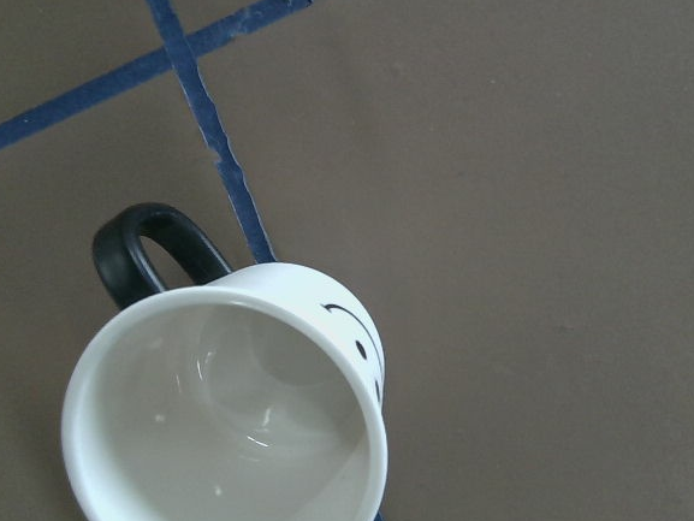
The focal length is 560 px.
<question>Straight-line distance, the point at (404, 112) to the empty mug at (226, 414)? Measure in centimetres.</question>
<answer>It's about 15.1 centimetres.</answer>
<question>i need the depth for the point at (214, 90)
Measure in centimetres.</question>
<answer>Around 25.7 centimetres.</answer>
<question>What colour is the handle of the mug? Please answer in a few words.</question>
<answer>The handle is black.</answer>
<question>Can you tell how far the point at (33, 447) is from the camera? Measure in centimetres.</question>
<answer>Maybe 28.5 centimetres.</answer>
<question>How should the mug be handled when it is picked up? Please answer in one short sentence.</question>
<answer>Grip it securely by its handle and set it down gently to avoid chipping it.</answer>
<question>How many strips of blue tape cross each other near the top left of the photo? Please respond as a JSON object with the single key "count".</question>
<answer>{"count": 2}</answer>
